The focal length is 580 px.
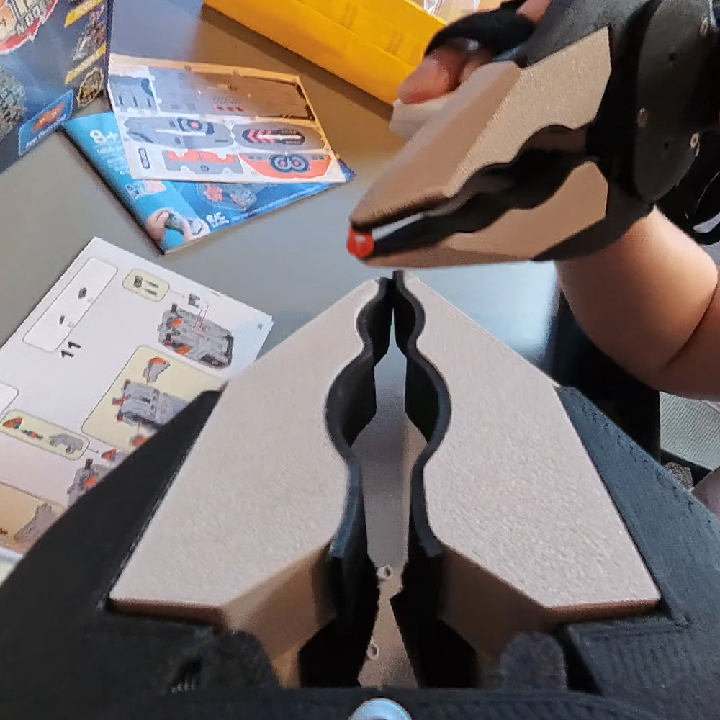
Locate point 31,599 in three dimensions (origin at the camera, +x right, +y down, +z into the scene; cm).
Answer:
(-3.6, 2.7, 6.9)

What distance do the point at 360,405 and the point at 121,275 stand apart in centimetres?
31.9

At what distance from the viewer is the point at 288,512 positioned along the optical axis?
0.077m

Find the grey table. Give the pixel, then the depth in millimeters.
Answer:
(20, 210), 378 millimeters

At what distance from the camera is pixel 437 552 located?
0.071 meters

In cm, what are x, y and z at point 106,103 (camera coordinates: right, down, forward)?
(-19.0, -19.6, 44.3)

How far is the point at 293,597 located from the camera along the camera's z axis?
7.0 cm

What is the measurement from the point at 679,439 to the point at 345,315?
0.628 metres

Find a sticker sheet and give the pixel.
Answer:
(222, 127)

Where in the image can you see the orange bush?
(359, 242)

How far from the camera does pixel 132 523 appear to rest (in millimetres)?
77

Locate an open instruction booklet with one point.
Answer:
(43,389)

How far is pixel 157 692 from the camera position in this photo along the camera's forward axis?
0.060 meters

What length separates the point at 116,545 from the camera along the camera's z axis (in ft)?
0.244

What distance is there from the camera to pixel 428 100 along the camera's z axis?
7.31 inches

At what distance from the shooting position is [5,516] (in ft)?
0.964
